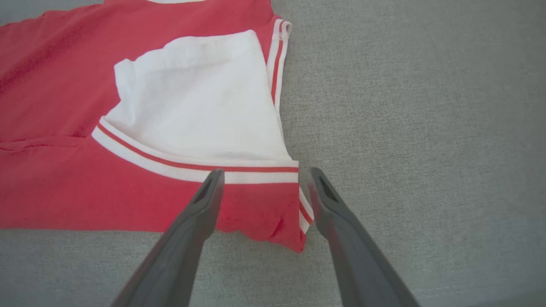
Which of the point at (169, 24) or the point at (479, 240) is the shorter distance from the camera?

point at (479, 240)

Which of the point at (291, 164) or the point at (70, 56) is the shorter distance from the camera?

point at (291, 164)

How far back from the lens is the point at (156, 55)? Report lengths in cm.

16.5

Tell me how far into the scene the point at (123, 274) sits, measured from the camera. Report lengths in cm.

15.1

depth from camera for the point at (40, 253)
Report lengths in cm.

15.8

